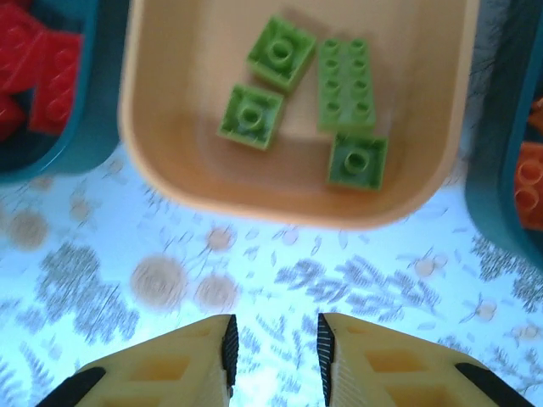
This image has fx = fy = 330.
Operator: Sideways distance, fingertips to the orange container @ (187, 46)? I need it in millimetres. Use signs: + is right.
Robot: -55
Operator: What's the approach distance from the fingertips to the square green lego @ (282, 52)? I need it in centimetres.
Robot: 15.2
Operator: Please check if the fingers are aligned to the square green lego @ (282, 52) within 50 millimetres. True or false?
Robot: false
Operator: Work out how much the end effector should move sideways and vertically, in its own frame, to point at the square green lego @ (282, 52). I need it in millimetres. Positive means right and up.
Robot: (5, 70)
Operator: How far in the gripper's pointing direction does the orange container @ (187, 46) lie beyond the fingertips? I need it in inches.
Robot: 6.5
